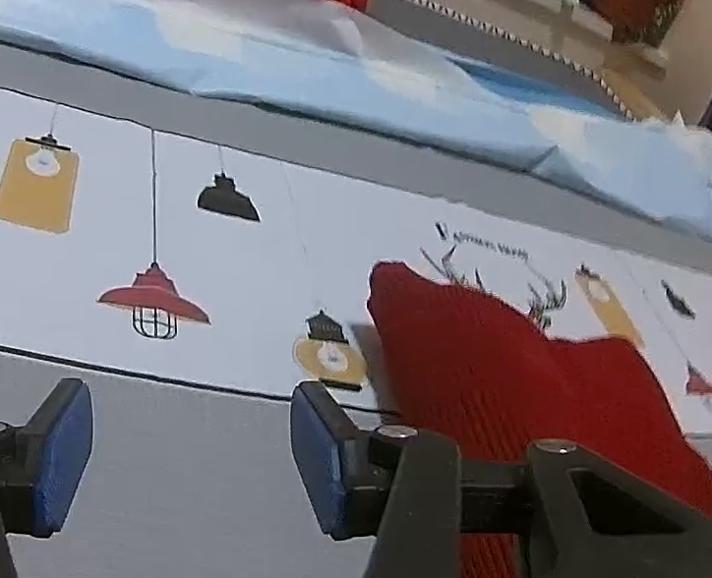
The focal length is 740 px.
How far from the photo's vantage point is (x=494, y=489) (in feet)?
0.326

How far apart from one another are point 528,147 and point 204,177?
1.674 ft

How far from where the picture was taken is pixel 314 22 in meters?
0.941

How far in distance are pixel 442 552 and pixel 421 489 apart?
0.015 meters

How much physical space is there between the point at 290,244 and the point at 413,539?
0.564 metres

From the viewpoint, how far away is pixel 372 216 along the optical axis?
732mm

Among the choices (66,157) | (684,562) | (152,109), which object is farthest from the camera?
(152,109)

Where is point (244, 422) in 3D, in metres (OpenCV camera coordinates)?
(-0.070, 0.086, 0.464)

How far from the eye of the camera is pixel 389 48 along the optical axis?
1.023m

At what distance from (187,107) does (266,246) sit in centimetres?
22.5

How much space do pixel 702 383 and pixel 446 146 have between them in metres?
0.438

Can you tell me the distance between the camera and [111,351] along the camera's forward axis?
453mm

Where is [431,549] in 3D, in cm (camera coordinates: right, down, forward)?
(0.9, 2.8, 7.6)

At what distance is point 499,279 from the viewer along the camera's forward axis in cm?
74.9

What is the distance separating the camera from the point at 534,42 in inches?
63.54

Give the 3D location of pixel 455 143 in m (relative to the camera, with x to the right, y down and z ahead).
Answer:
(0.133, -0.185, 0.935)

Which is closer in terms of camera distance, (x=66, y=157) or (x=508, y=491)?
(x=508, y=491)

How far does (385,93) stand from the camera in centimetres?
94.2

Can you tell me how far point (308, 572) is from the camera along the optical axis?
1.315 ft

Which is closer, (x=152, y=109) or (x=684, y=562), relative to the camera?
(x=684, y=562)

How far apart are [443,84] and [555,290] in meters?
0.413

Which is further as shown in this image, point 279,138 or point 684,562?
point 279,138

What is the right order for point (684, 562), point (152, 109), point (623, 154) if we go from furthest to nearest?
point (623, 154) > point (152, 109) > point (684, 562)
